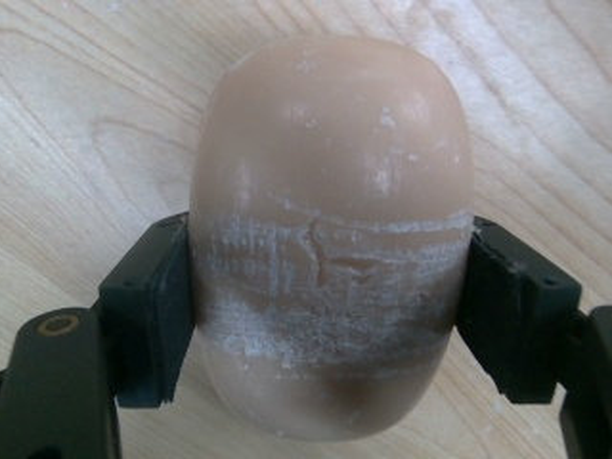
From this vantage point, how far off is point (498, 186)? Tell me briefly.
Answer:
10.8 cm from the camera.
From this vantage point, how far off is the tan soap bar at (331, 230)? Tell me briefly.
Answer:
6.5 cm from the camera.
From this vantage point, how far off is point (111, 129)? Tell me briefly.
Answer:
10.1 cm from the camera.
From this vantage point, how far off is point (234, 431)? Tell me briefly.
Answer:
14.1 cm from the camera.
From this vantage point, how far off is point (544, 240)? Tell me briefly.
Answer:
11.4 cm from the camera.
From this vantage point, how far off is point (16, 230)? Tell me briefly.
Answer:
11.1 cm from the camera.
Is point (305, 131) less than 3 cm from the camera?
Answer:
No.
